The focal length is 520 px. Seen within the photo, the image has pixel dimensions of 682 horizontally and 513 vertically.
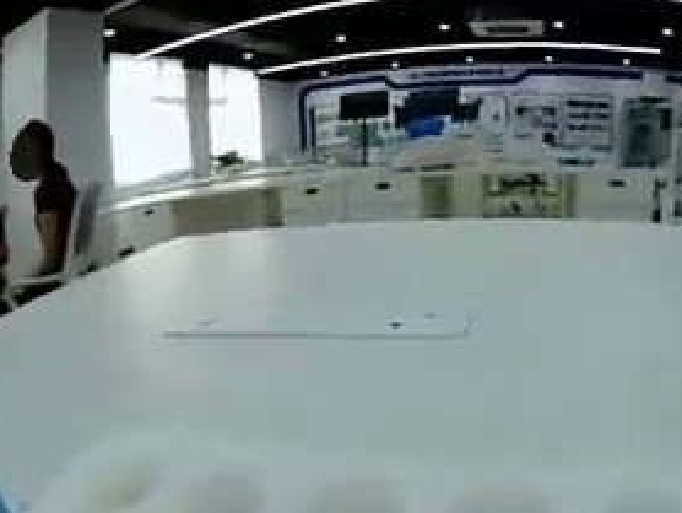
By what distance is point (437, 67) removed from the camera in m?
6.53

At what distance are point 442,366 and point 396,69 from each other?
267.92 inches

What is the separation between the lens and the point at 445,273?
613mm

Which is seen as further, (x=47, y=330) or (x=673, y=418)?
(x=47, y=330)

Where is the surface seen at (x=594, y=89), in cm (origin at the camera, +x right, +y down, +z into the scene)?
(315.6, -233.7, 601.1)

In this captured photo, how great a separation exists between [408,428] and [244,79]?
23.395 ft

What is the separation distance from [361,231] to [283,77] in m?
6.59

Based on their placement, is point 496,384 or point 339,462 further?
point 496,384

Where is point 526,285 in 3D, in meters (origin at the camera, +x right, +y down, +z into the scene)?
(0.199, 0.030, 0.536)

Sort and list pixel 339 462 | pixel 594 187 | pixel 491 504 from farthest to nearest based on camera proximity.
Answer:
pixel 594 187 > pixel 339 462 > pixel 491 504

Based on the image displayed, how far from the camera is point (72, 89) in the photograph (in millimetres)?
4103

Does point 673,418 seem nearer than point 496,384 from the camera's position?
Yes

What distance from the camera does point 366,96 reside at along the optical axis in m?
6.04

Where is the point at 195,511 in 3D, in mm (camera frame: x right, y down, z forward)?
(-62, 94, 179)

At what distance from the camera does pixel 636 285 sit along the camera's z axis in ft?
1.65

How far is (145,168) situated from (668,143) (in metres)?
5.52

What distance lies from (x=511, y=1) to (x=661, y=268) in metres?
6.25

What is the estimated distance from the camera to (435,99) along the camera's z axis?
5.65 m

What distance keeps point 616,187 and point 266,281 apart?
2270 millimetres

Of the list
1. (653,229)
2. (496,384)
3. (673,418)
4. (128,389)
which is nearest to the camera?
(673,418)

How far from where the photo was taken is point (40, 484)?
0.26 metres

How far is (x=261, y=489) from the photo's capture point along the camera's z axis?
19.0 centimetres

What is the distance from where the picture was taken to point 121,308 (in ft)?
2.16
